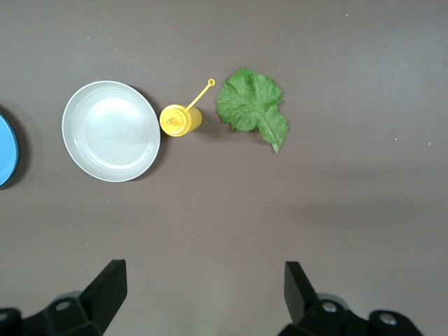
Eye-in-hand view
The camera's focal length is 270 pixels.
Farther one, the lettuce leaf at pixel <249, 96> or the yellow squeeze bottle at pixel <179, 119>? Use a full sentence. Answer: Between the yellow squeeze bottle at pixel <179, 119> and the lettuce leaf at pixel <249, 96>, the one that lies farther from the camera is the lettuce leaf.
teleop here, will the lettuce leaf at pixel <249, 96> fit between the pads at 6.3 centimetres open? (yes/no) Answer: No
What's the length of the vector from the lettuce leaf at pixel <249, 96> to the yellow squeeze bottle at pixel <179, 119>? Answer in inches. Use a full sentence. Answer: distance from the lettuce leaf at pixel <249, 96> to the yellow squeeze bottle at pixel <179, 119> is roughly 6.9 inches
